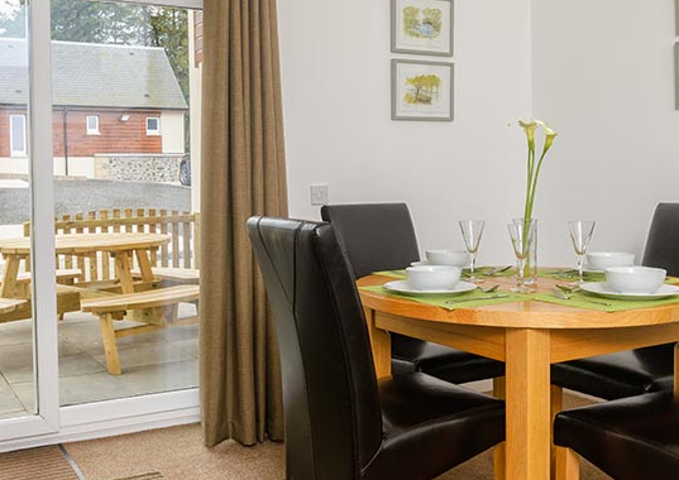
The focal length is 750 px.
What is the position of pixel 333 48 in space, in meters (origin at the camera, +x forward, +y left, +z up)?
(3.46, 0.03, 0.89)

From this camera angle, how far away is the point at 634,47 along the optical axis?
3665 mm

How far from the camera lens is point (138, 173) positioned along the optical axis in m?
3.24

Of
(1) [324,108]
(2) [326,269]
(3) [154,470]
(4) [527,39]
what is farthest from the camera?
(4) [527,39]

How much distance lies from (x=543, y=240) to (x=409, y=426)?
247 centimetres

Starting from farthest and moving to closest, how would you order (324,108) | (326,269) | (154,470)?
(324,108) → (154,470) → (326,269)

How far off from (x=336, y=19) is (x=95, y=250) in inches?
60.4

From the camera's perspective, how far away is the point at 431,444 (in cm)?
196

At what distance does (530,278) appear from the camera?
244 cm

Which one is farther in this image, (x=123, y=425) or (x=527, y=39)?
(x=527, y=39)

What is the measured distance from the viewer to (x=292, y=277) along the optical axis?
1892 millimetres

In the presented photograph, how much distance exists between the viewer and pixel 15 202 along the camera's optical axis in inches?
115

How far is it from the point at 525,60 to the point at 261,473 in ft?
8.55

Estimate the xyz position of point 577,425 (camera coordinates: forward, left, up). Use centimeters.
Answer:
(204, -60, -47)

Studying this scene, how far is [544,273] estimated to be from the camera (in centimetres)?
276

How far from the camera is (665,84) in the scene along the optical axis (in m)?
3.56

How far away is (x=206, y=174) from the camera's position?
119 inches

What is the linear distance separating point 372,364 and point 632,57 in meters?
2.53

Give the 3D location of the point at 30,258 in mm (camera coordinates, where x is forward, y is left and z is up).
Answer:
(2967, 1272, -79)

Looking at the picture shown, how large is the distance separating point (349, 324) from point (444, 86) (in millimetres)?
2320

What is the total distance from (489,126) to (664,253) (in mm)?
1280

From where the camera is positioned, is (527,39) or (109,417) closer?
(109,417)
